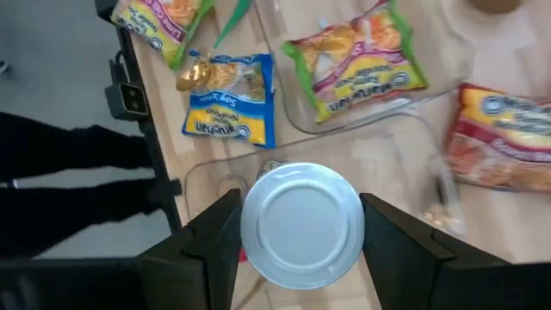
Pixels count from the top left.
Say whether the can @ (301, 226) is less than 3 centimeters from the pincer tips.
yes

